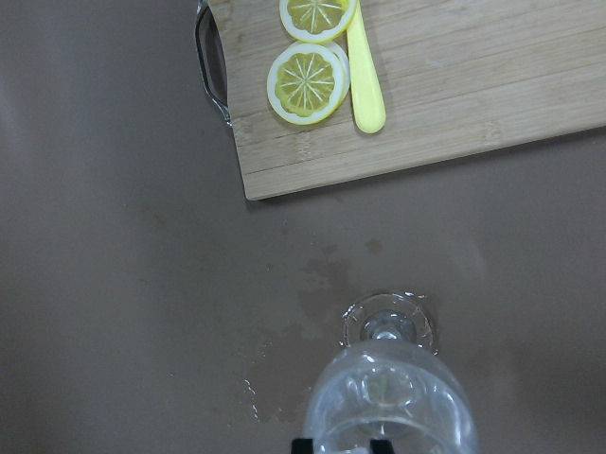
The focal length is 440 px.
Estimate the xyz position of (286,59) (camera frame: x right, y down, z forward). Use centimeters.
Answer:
(-1.3, -12.4, 32.7)

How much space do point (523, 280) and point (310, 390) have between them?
0.185 metres

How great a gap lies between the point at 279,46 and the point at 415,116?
11.6cm

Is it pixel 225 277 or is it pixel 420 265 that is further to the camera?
pixel 225 277

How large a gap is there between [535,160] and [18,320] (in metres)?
0.463

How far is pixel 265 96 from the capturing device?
339 millimetres

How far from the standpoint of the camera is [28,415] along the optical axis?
408 millimetres

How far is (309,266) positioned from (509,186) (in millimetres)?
162

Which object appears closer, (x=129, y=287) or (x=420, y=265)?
(x=420, y=265)

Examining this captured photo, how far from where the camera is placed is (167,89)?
36.9 cm

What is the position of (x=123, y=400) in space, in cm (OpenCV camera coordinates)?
(-16.0, 15.6, 38.9)

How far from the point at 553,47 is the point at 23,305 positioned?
0.485 m

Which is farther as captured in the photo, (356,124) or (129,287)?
(129,287)

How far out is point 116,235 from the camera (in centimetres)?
38.3

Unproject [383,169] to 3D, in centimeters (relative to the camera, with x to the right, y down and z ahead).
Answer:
(5.8, -4.1, 32.4)

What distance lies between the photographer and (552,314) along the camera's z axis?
12.59 inches

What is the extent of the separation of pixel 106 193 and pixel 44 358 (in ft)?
0.544

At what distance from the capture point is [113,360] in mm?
389

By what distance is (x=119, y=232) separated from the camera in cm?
38.3

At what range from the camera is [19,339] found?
0.407 meters

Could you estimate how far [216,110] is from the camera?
1.187ft
